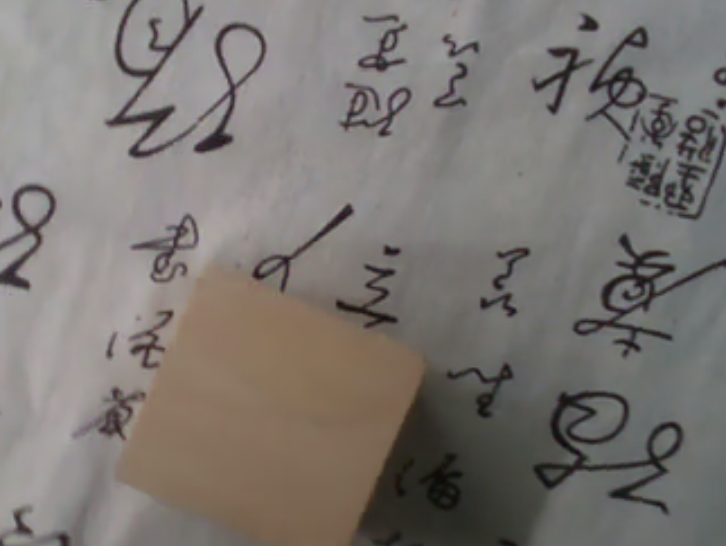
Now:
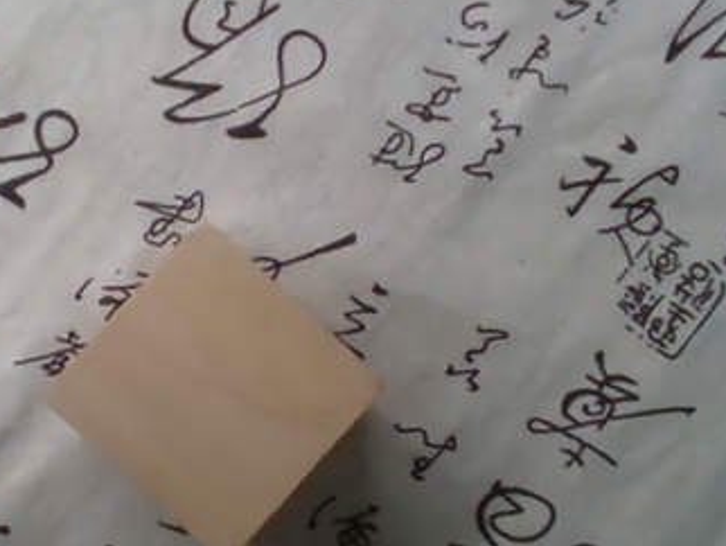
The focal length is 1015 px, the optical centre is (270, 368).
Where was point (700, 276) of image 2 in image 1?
[698, 128]
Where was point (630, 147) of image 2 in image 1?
[590, 25]
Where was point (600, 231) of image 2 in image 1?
[587, 117]
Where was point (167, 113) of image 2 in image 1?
[132, 151]
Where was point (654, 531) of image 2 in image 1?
out of view
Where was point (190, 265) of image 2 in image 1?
[209, 307]
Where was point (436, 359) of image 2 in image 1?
[467, 297]
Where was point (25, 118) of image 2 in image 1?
[1, 203]
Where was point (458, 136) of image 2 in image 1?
[419, 74]
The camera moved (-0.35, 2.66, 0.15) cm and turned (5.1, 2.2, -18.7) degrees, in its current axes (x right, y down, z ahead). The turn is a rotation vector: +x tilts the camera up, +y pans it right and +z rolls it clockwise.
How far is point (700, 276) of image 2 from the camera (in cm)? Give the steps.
Match in image 1: (698, 128)
Lens distortion: small
Without the rotation = (698, 128) rotated by (-5.1, -2.2, 18.7) degrees = (687, 362)
Disparity in y = 362 - 276 = 86 px
Pixels from centre = 362 - 368 = -6 px
Depth = (focal length * move down - pixels from centre * move ahead) / disparity = (1015 * 2.66 - (-6) * 0.15) / 86 = (2699.9 - (-0.9)) / 86 = 2700.8 / 86 = 31.4 cm
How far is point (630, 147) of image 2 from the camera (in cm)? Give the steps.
Match in image 1: (590, 25)
Lens distortion: small
Without the rotation = (590, 25) rotated by (-5.1, -2.2, 18.7) degrees = (617, 234)
Disparity in y = 234 - 147 = 87 px
Pixels from centre = 234 - 368 = -134 px
Depth = (focal length * move down - pixels from centre * move ahead) / disparity = (1015 * 2.66 - (-134) * 0.15) / 87 = (2699.9 - (-20.1)) / 87 = 2720 / 87 = 31.3 cm
